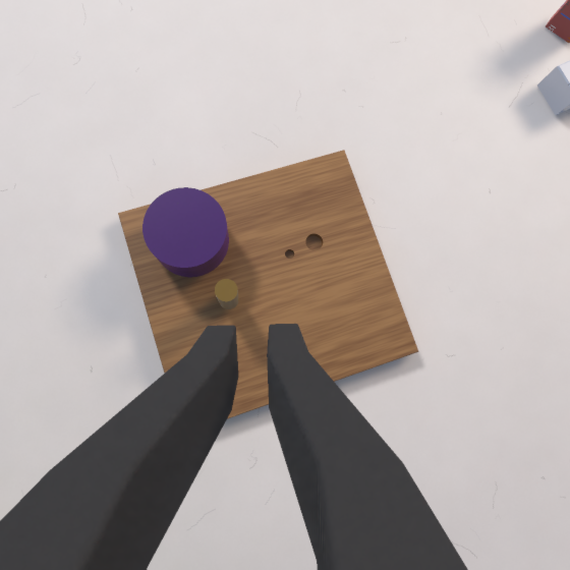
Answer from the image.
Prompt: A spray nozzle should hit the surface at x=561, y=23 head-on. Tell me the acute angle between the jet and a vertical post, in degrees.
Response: 90 deg

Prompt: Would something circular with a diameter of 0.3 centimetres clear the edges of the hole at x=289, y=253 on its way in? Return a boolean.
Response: true

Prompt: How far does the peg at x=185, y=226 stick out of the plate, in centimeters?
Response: 2.6 centimetres

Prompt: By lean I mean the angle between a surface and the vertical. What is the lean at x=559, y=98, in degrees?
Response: 0 deg

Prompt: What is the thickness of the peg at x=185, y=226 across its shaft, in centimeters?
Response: 4.1 centimetres

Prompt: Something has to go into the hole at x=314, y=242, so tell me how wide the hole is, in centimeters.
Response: 1.0 centimetres

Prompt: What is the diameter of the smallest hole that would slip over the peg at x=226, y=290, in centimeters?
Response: 1.1 centimetres

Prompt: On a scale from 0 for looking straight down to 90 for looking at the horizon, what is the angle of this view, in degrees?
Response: 11 deg

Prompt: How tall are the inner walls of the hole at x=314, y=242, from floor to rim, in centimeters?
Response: 0.4 centimetres

